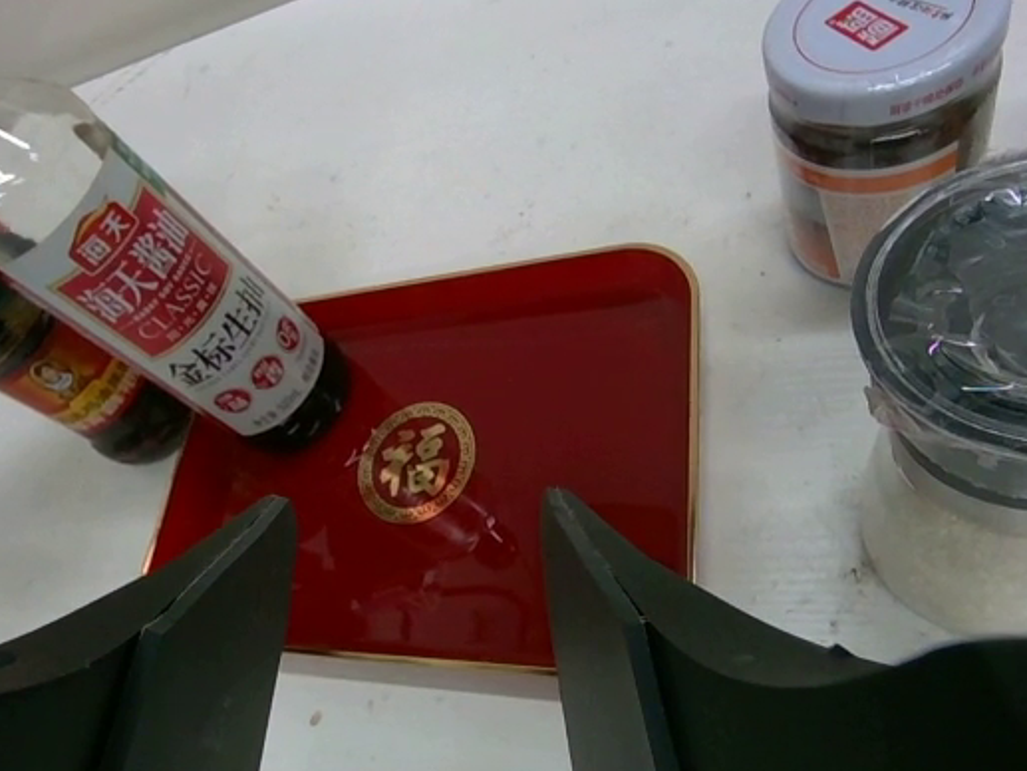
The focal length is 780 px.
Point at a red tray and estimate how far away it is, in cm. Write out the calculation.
Location: (579, 402)
Endpoints: (421, 281), (421, 656)
Size in the image = 656 − 281 = 375 px
Real size ≈ 16.3 cm
Distance = focal length × real size ÷ size in the image = 780 × 16.3 ÷ 375 = 33.9 cm
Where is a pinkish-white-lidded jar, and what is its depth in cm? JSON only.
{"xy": [882, 84], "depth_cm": 20.5}
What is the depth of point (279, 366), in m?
0.324
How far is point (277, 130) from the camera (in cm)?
50.4
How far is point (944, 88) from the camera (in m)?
0.203
